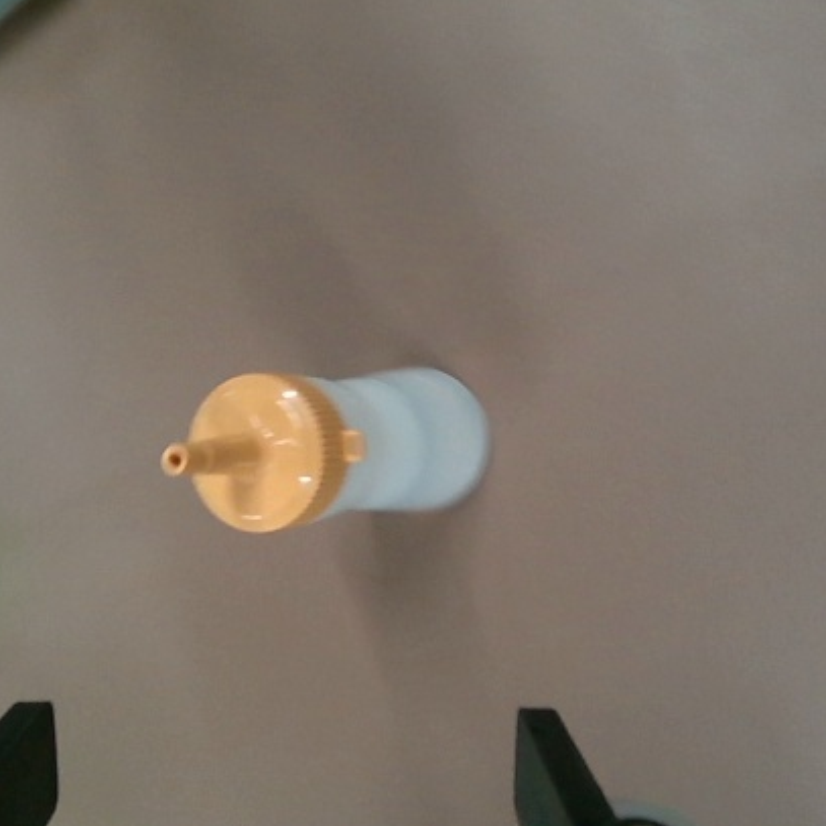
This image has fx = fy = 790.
Operator: Relative to the gripper, where exactly is the orange cap near (268, 453): left/right, above/below, ahead/behind? Use m. Answer in a sentence.
Robot: The arm brings its fingertips to the orange cap near (268, 453) by translating the gripper 0.012 meters to the left, 0.044 meters up and 0.094 meters forward.
